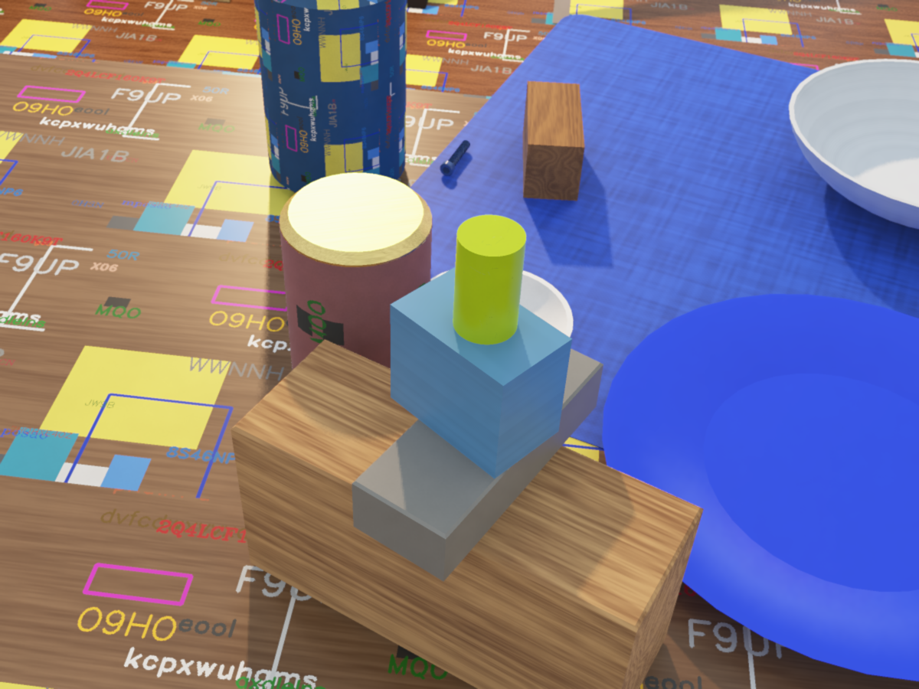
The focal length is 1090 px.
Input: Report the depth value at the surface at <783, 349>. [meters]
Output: Around 0.586 m.
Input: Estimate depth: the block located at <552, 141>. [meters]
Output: About 0.674 m.
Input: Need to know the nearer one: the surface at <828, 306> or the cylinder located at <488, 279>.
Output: Should be the cylinder located at <488, 279>.
